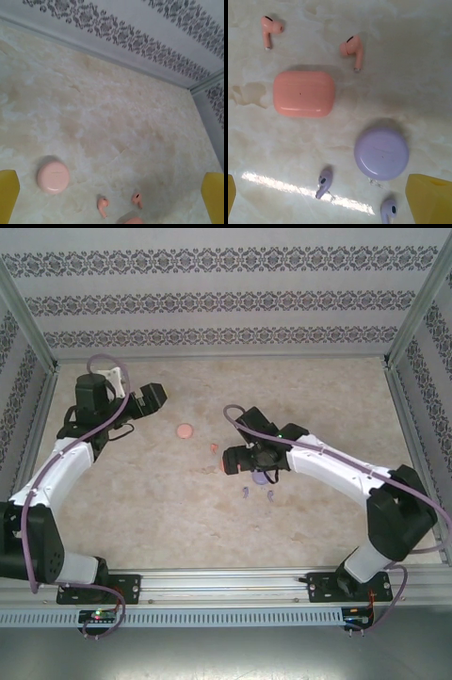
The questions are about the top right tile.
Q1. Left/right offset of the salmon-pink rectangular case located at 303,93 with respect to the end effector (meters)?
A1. 0.015 meters to the left.

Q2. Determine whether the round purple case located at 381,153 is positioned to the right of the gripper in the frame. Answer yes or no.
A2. Yes.

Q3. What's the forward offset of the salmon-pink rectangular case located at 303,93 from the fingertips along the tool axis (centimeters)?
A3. 9.3 centimeters.

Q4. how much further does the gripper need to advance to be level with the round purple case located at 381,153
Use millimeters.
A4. 62 millimeters.

